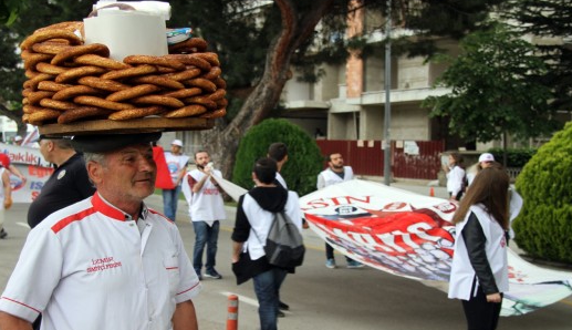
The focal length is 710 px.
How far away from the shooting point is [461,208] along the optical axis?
16.9 feet

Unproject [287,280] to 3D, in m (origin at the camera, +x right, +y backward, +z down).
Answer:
(0.01, -9.57, 1.55)

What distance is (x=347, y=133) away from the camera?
45.5m

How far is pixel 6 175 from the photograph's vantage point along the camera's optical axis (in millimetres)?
11806

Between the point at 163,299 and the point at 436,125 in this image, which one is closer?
the point at 163,299

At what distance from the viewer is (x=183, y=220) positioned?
657 inches

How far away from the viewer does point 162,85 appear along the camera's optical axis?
2.50m

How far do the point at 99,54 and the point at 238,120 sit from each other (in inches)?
678

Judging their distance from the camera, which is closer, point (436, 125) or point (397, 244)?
point (397, 244)

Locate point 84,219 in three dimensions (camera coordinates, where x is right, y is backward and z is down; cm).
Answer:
(-75, -263, 20)

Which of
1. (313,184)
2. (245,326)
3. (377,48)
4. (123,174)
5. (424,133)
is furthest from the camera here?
(424,133)

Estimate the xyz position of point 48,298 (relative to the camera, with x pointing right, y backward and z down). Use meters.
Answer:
(-0.84, -2.51, 0.47)

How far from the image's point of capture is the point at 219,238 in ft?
44.5

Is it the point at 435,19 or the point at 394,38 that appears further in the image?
the point at 394,38

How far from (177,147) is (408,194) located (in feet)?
22.4

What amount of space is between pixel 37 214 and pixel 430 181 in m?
29.4

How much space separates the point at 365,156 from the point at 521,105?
19069mm

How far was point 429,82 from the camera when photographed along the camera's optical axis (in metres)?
37.1

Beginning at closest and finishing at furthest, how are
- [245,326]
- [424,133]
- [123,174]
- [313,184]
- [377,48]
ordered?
1. [123,174]
2. [245,326]
3. [313,184]
4. [377,48]
5. [424,133]

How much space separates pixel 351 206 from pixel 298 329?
2007 mm

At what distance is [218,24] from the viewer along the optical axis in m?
18.8

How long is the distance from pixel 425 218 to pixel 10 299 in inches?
236

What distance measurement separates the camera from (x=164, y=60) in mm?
2528
